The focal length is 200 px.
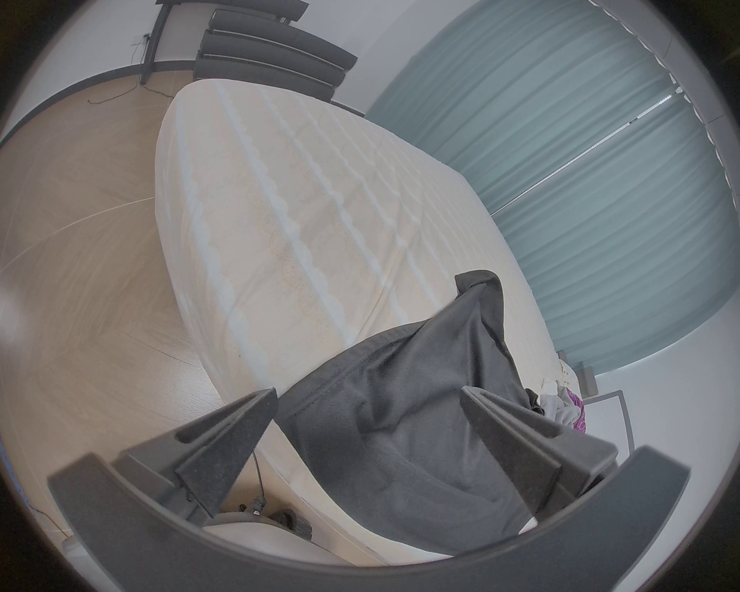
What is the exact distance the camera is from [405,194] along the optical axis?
0.361 metres

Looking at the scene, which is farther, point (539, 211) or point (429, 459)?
point (539, 211)

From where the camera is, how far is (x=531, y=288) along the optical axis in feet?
4.384

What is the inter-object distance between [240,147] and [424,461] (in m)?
0.388

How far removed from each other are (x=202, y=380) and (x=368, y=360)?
459 mm

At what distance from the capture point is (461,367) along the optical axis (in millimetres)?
241

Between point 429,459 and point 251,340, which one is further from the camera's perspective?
point 429,459

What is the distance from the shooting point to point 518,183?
1.147 m

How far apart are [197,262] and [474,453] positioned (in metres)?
0.367

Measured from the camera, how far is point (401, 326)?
205 mm

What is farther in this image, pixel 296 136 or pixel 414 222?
pixel 414 222

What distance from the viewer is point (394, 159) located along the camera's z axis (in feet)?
1.382

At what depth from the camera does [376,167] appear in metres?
0.339

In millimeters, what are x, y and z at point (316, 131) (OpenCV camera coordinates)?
(-90, -280, 273)

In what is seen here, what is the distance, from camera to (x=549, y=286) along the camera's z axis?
123.2 centimetres

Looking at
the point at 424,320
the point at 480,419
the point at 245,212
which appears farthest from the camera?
the point at 424,320

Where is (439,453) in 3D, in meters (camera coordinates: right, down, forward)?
(0.073, 0.164, 0.168)

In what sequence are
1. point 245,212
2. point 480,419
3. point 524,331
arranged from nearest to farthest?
point 480,419
point 245,212
point 524,331

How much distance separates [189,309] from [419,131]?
2.077 m

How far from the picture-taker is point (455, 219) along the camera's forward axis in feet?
1.664

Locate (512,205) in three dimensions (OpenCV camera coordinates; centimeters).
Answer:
(109.0, -69.0, 123.8)

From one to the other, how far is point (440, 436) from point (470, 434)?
2.40 inches

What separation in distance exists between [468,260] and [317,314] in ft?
1.276
